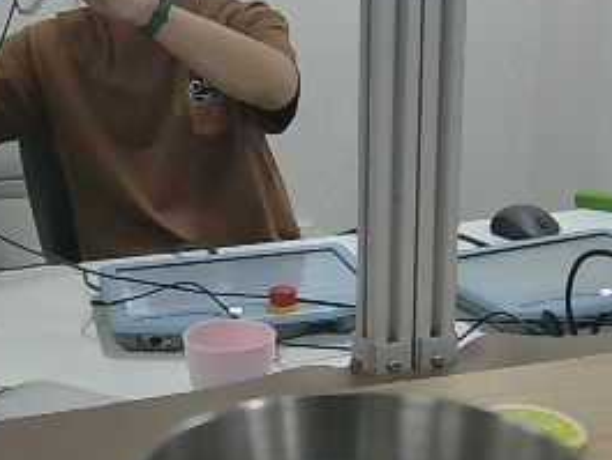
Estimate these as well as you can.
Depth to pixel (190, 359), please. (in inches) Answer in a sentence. That's 33.6 inches.
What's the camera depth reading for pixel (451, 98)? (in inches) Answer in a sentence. I'd estimate 26.9 inches.
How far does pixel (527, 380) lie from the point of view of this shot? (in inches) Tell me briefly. Close to 26.9 inches.
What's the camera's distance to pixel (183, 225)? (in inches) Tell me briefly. Looks like 67.3 inches.
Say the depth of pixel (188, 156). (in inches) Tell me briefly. Depth: 67.0 inches.
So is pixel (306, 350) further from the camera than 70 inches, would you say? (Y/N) N.
